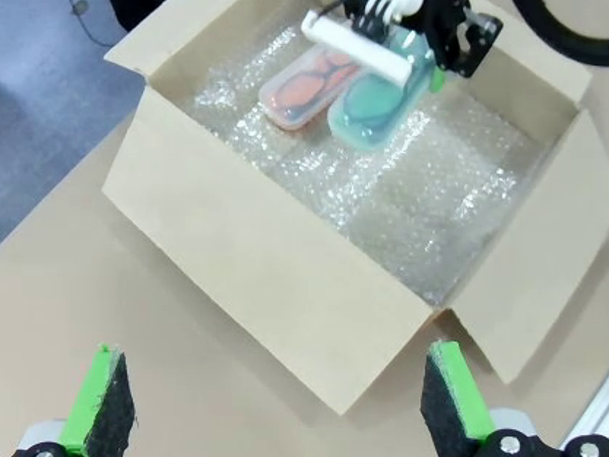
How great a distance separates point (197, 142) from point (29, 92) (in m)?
1.62

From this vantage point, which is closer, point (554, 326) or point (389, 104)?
point (389, 104)

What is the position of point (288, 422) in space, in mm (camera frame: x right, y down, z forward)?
(-13, 183, 477)

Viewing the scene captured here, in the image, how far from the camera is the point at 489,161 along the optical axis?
1.780 ft

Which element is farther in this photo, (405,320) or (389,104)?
(389,104)

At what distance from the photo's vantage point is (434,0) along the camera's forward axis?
13.54 inches

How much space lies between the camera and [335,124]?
0.46 m

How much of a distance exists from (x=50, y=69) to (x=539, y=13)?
1.90 metres

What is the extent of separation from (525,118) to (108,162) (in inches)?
18.46

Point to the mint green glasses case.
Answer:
(380,102)

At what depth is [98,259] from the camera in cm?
53.8

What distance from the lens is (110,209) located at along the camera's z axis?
0.56m

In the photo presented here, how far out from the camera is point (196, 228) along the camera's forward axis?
487 mm

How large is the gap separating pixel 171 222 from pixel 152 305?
91mm

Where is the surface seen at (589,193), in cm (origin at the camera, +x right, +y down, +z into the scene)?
(27.7, -3.2, 46.2)

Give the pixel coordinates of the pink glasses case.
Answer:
(307,85)

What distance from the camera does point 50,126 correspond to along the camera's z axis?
5.511 ft

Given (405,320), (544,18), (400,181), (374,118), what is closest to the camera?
(544,18)

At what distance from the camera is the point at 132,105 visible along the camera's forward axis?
1683mm
